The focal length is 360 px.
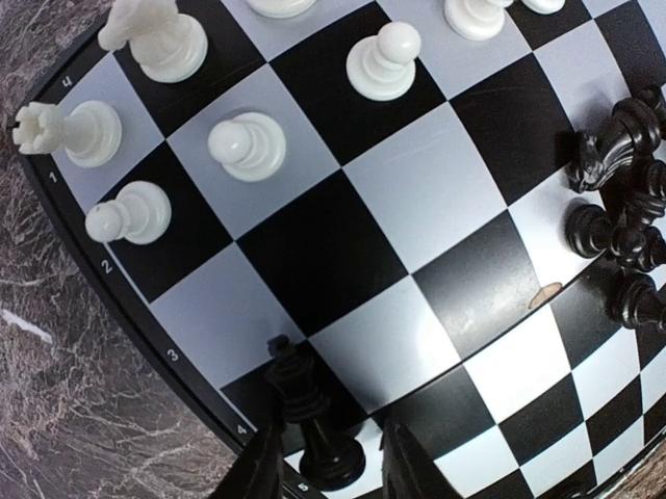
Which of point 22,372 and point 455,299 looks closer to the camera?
point 455,299

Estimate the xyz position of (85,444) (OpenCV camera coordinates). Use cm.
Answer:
(-11.1, 9.0, 12.4)

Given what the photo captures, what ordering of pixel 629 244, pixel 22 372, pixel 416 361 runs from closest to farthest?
pixel 629 244
pixel 416 361
pixel 22 372

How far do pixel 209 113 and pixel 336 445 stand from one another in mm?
91

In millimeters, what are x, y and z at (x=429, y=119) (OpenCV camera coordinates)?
(25, -32, 80)

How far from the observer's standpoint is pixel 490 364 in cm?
9.5

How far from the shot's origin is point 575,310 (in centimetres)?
9.2

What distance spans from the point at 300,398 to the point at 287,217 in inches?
1.78

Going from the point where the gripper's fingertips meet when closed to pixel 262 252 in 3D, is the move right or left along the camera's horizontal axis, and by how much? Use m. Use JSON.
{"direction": "left", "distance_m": 0.018}

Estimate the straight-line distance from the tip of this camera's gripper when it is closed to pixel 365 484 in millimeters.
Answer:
33

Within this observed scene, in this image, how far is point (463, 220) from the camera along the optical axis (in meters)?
0.086

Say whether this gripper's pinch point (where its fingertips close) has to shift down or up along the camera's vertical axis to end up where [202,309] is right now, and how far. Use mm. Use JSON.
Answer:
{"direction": "up", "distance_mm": 38}

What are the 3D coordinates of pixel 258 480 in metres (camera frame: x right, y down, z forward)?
(-0.015, 0.051, 0.067)

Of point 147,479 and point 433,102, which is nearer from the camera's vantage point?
point 433,102

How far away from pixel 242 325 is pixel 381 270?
39 mm

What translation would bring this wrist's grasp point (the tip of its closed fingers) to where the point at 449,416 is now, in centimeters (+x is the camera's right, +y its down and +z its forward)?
(3.7, -0.2, 0.7)

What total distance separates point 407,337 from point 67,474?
7.50 inches

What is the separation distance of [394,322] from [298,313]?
25 millimetres

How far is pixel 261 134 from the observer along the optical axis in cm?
7.3

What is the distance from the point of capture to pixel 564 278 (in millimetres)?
89

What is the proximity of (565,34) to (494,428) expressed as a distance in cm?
12.6

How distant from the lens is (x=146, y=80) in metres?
0.077

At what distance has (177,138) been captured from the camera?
0.081 meters

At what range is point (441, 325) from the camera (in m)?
0.092

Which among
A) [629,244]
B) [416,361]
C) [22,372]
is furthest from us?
[22,372]

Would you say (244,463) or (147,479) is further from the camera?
(147,479)

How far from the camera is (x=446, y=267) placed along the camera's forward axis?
0.088 meters
